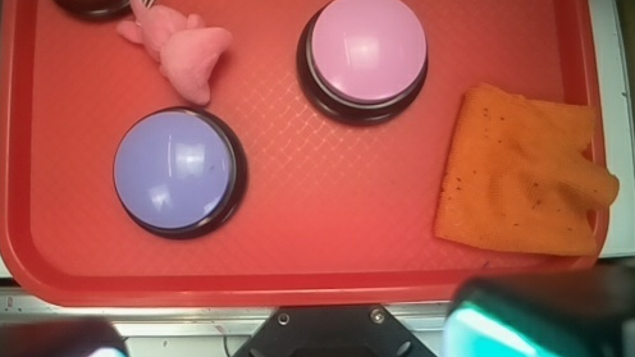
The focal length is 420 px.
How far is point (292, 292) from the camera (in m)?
0.275
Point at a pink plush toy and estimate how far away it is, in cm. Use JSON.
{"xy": [181, 46], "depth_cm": 25.7}
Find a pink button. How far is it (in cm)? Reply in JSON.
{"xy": [368, 46], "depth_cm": 26.1}
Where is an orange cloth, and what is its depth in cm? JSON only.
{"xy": [520, 174], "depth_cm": 27.4}
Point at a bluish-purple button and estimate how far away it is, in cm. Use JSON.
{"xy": [176, 166], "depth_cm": 25.9}
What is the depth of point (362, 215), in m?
0.290
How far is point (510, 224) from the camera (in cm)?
27.4
